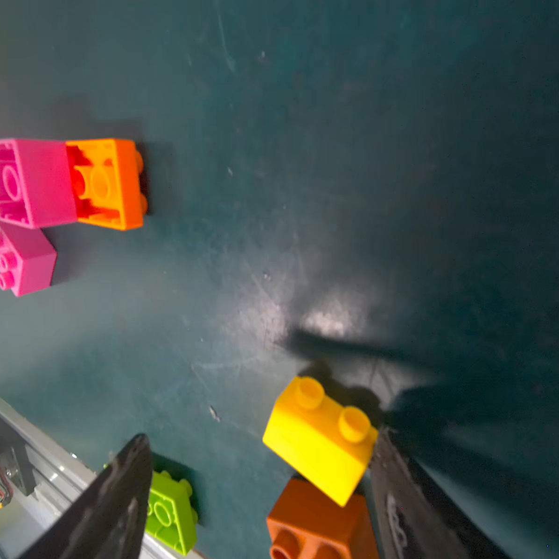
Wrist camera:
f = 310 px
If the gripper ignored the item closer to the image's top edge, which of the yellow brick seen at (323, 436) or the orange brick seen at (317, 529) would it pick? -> the orange brick
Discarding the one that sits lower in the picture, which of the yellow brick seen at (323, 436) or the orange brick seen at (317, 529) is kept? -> the yellow brick
